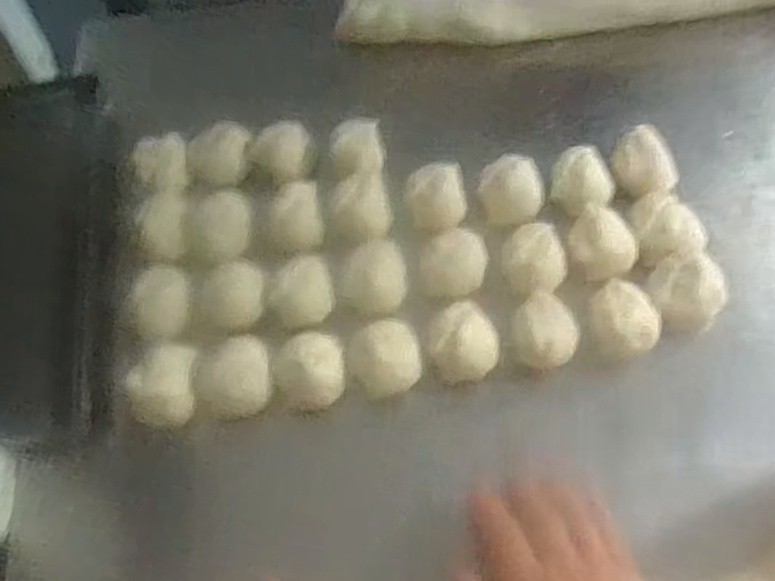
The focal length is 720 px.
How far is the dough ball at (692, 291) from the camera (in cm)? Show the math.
Edge pixels: (645, 289), (728, 289)
Physical size ≈ 6.0 cm
Size in pixels = 728 - 645 = 83 px
Distance from the camera = focal length * physical size / size in pixels = 720 * 6.0 / 83 = 52.0 cm
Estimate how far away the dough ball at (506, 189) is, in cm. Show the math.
Edge pixels: (511, 153), (511, 226)
Physical size ≈ 5.8 cm
Size in pixels = 226 - 153 = 73 px
Distance from the camera = focal length * physical size / size in pixels = 720 * 5.8 / 73 = 57.2 cm
